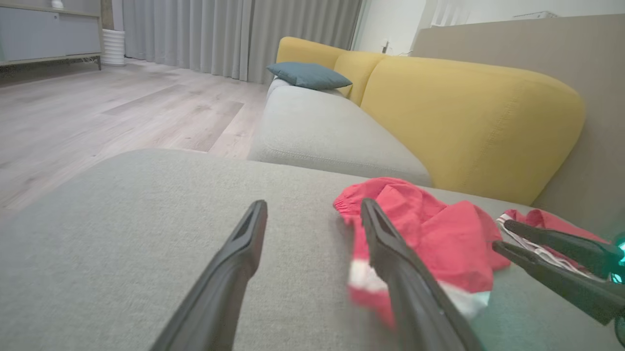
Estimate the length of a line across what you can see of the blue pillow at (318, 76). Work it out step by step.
Real size ≈ 65.4 cm
Edges: (266, 67), (351, 83)
Apparent size = √((351 − 266)² + (83 − 67)²) = 86 px
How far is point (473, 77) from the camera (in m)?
0.713
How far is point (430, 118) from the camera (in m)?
0.851
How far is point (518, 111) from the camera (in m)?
0.585
